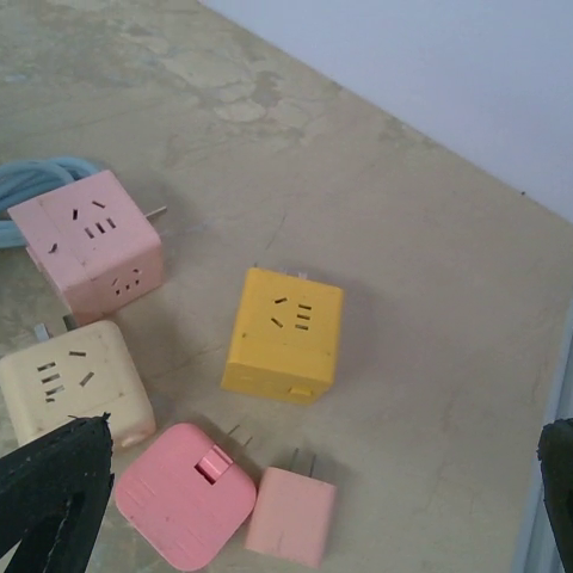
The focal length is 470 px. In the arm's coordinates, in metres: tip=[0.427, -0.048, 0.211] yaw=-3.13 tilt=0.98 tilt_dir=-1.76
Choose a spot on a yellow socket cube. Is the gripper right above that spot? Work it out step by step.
Yellow socket cube: at (285, 340)
Spot straight below the gripper: (228, 499)
Error right in the image: about 0.019 m
Error up in the image: about 0.078 m
Image right, in the arm's axes = (cos(yaw), sin(yaw)) = (cos(-3.13), sin(-3.13)) = (-1.000, -0.012)
Image up, in the arm's axes = (-sin(yaw), cos(yaw)) = (0.012, -1.000)
Move = error right * image right + error up * image up = 0.019 * (-1.000, -0.012) + 0.078 * (0.012, -1.000) = (-0.018, -0.078) m
New position = tip + move = (0.427, -0.048) + (-0.018, -0.078) = (0.409, -0.126) m
Length of the move = sqrt((-0.018)^2 + (-0.078)^2) = 0.080 m
Lined up (within 0.02 m)? 0.080 >= 0.02, so no
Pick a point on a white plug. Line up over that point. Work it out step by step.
White plug: at (80, 373)
Spot straight below the gripper: (228, 499)
Error right in the image: about -0.079 m
Error up in the image: about 0.051 m
Image right, in the arm's axes = (cos(yaw), sin(yaw)) = (cos(-3.13), sin(-3.13)) = (-1.000, -0.012)
Image up, in the arm's axes = (-sin(yaw), cos(yaw)) = (0.012, -1.000)
Move = error right * image right + error up * image up = -0.079 * (-1.000, -0.012) + 0.051 * (0.012, -1.000) = (0.080, -0.050) m
New position = tip + move = (0.427, -0.048) + (0.080, -0.050) = (0.507, -0.098) m
Length of the move = sqrt(0.080^2 + (-0.050)^2) = 0.094 m
Already lined up (within 0.02 m)? 0.094 >= 0.02, so no
